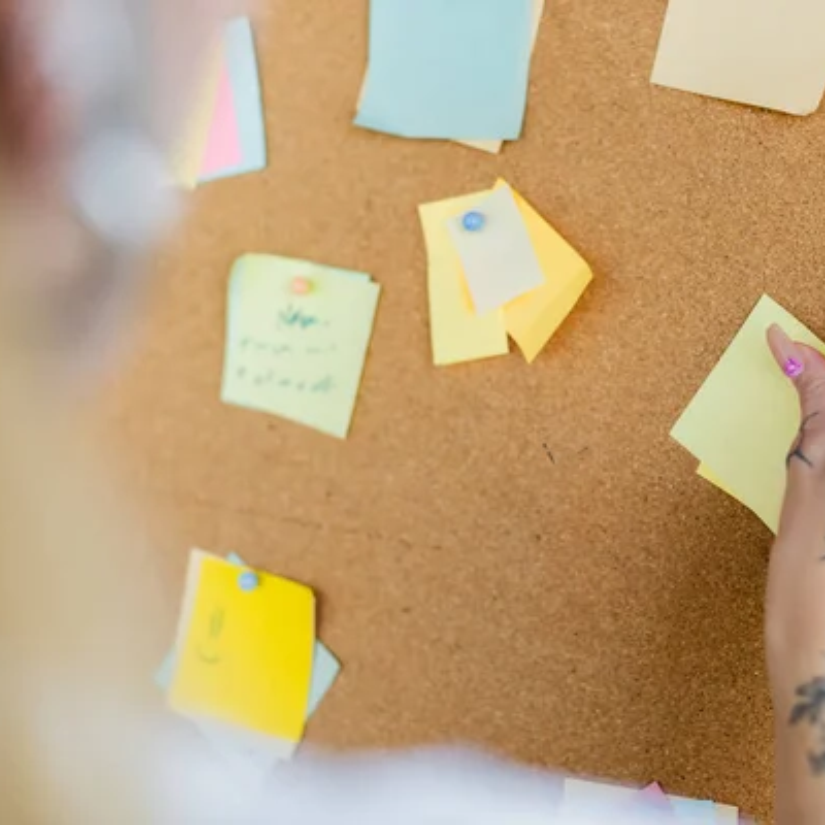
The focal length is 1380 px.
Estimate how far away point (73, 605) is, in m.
0.685
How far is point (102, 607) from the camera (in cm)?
68.0
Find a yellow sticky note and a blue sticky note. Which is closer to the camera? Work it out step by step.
Yellow sticky note: pixel (766, 413), depth ≈ 58.2 cm
Blue sticky note: pixel (316, 677), depth ≈ 64.6 cm
Comparison: 58.2 < 64.6
Closer: yellow sticky note
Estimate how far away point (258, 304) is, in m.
0.637
